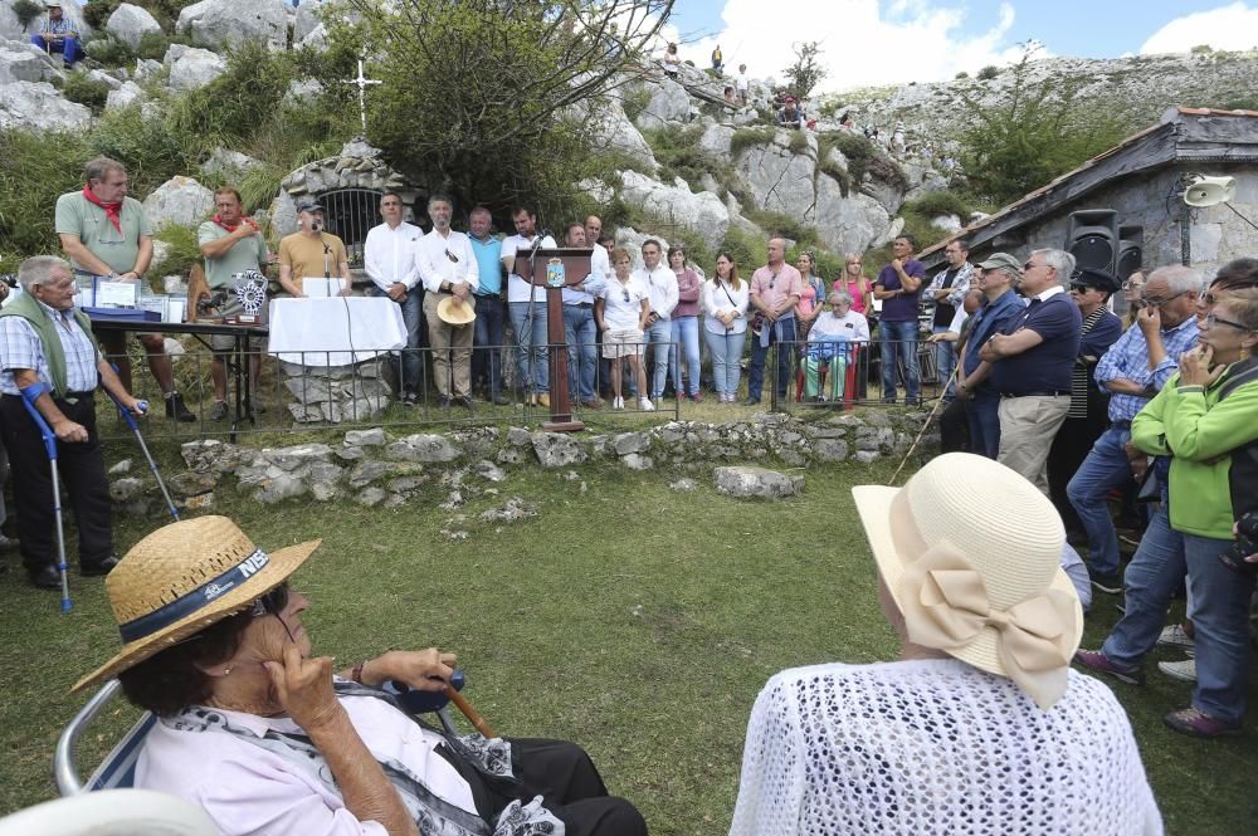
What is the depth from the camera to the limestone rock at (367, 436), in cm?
635.2
